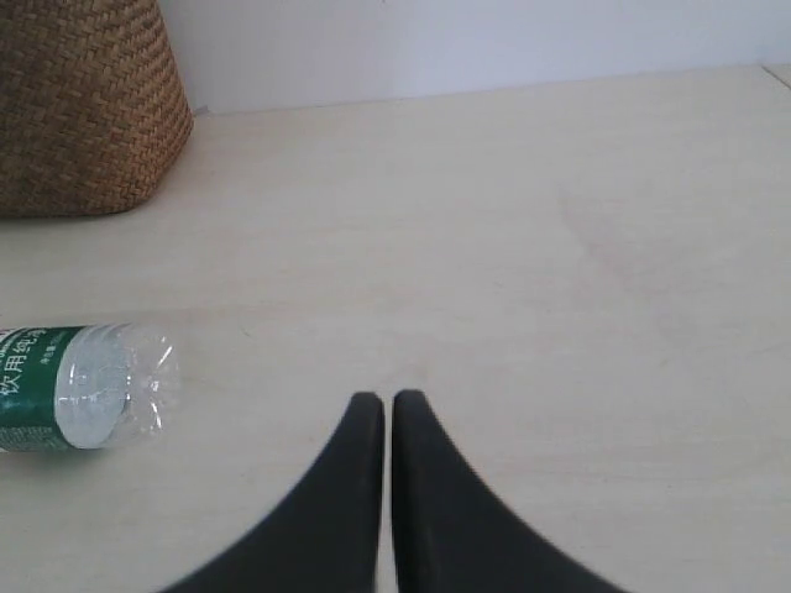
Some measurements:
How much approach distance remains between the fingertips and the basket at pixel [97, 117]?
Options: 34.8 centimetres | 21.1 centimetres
34.8 centimetres
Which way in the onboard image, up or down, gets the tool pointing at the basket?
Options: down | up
up
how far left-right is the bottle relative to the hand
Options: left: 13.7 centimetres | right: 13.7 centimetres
left: 13.7 centimetres
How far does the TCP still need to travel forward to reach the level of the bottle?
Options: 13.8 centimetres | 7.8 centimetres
13.8 centimetres
